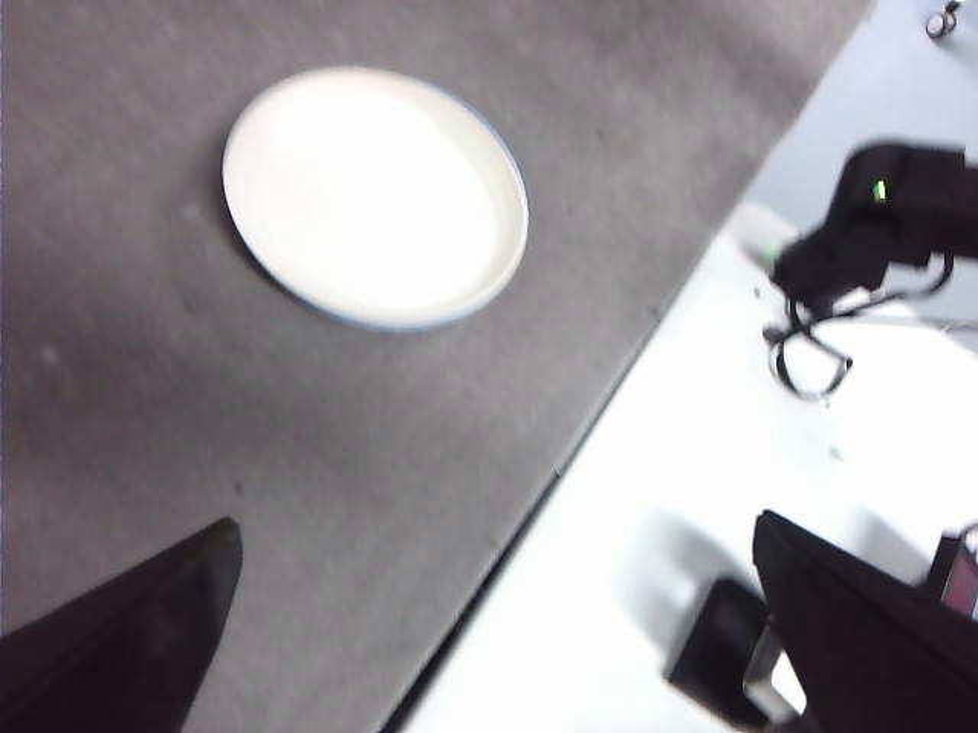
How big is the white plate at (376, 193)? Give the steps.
Real size ≈ 20.6 cm
Edges: (227, 138), (521, 255)
Apparent size = √((521 - 227)² + (255 - 138)²) = 316 px
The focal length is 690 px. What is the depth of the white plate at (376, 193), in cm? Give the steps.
Distance = focal length · real size / apparent size = 690 · 20.6 / 316 = 45.0 cm
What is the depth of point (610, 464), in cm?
48.3
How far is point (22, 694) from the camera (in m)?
0.07
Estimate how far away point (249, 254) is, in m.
0.47
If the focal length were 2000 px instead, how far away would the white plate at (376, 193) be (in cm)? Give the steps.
Distance = focal length · real size / apparent size = 2000 · 20.6 / 316 = 130.4 cm
